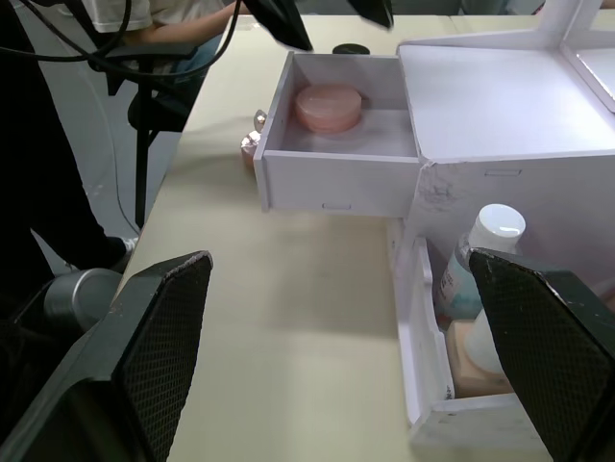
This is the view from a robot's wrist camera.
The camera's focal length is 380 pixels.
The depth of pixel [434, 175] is 8.6 inches.
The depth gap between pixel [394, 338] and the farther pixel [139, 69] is 26.5 inches.
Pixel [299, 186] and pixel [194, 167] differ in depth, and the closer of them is pixel [299, 186].
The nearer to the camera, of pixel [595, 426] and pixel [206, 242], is pixel [595, 426].
